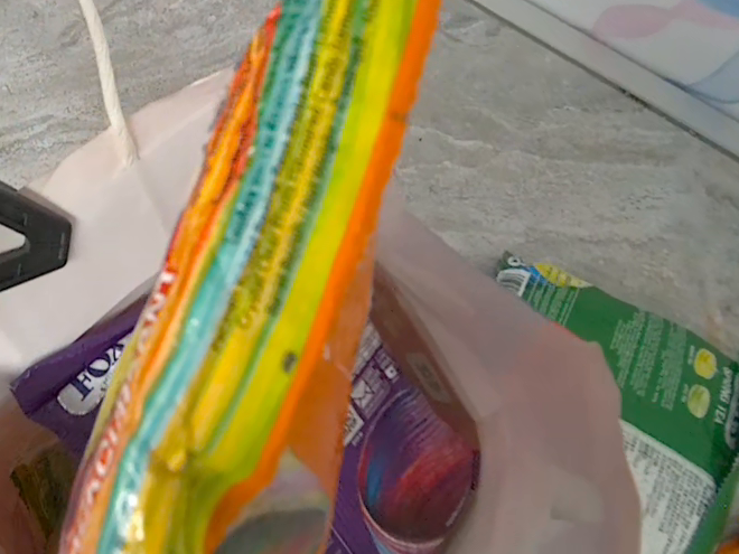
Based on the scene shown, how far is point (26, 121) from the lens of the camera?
0.51 m

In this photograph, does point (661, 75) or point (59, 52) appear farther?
point (661, 75)

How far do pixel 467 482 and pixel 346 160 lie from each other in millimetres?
250

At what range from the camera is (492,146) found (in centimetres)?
55.2

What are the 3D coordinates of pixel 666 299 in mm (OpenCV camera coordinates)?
(160, 10, 531)

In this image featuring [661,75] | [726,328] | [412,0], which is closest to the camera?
[412,0]

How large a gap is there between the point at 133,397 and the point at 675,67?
0.58 metres

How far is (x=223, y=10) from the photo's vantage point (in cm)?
56.4

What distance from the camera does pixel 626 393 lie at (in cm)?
47.0

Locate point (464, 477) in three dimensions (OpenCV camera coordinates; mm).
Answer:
(29, 68, 311)

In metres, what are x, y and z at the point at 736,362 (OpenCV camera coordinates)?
(0.183, 0.040, 0.507)

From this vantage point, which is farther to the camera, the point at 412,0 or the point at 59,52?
the point at 59,52

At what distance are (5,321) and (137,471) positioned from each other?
0.18 meters

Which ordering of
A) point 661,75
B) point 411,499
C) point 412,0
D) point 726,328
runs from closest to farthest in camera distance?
point 412,0 < point 411,499 < point 726,328 < point 661,75

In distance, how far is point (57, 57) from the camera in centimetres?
53.0

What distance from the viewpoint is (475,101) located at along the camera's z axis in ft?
1.85

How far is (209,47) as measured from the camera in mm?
550

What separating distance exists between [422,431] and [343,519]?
0.04 m

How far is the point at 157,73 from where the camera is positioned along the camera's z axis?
53.7 centimetres

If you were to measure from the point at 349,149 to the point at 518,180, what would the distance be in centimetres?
47.7

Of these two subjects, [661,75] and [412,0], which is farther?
[661,75]

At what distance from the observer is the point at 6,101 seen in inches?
20.13

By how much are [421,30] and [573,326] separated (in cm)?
41.5
